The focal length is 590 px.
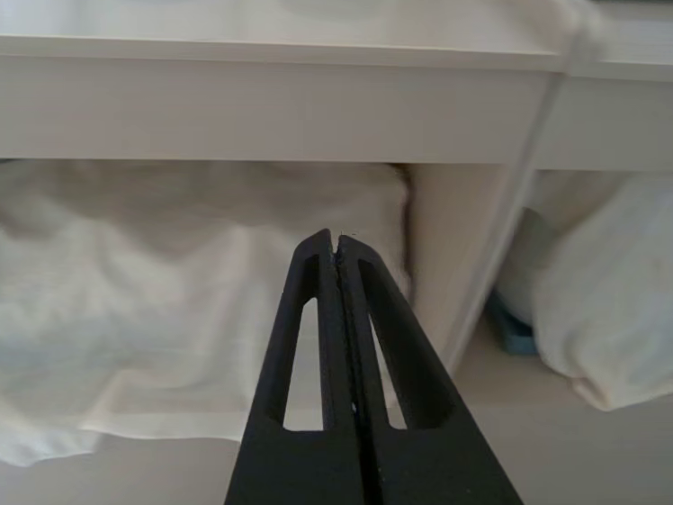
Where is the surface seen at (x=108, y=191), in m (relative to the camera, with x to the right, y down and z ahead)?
(-0.283, -0.077, 0.707)

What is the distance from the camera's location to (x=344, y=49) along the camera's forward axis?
0.443m

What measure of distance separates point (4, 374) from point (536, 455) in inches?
31.52

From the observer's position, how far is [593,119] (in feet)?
1.716

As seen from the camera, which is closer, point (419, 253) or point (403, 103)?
point (403, 103)

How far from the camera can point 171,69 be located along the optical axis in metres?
0.431

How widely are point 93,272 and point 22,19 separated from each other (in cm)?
33.6

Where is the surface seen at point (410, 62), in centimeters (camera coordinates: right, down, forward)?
(5.5, -14.4, 45.8)

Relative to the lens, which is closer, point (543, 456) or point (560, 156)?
point (560, 156)

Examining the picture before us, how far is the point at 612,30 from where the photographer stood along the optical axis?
0.522m

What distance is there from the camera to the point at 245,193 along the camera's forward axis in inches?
28.74

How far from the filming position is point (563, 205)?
781 mm

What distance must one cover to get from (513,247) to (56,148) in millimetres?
644

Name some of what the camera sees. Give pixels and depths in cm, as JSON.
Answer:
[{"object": "cloth-draped", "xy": [67, 308], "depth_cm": 70.7}]

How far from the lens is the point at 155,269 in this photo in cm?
69.5

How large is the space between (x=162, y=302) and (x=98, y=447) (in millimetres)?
234

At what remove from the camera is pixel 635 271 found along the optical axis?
80.2 centimetres
